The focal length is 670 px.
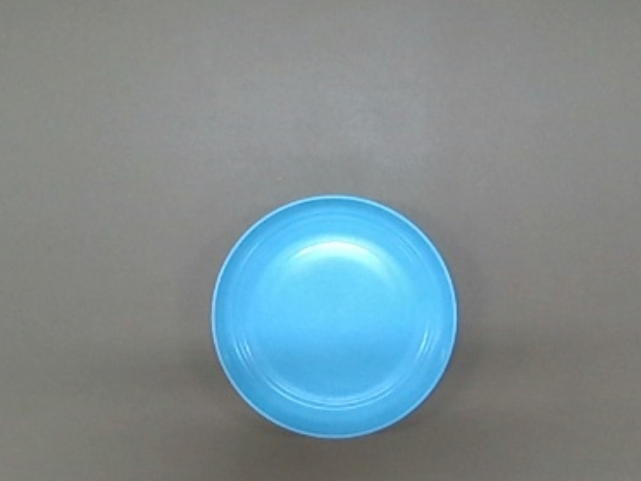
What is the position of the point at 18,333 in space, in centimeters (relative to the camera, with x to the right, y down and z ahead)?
(-25.6, 7.9, 56.9)

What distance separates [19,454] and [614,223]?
541mm

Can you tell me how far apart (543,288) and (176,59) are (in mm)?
360

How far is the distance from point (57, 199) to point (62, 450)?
21.5cm

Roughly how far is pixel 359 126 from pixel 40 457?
391mm

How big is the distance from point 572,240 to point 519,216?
49mm

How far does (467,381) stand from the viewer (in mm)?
559

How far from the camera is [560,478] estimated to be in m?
0.560

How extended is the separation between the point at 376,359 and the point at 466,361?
0.077m

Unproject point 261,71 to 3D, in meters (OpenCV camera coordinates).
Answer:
(-0.049, -0.139, 0.555)

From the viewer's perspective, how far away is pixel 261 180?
55.9 cm

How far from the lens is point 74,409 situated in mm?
570

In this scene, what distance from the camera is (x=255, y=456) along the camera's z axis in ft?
1.860

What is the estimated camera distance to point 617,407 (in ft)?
1.825

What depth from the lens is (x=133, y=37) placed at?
558 millimetres

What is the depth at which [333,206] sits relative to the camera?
54.1cm

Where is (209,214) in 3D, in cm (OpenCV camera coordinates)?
(-9.2, -2.1, 56.1)

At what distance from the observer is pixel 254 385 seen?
0.548 meters
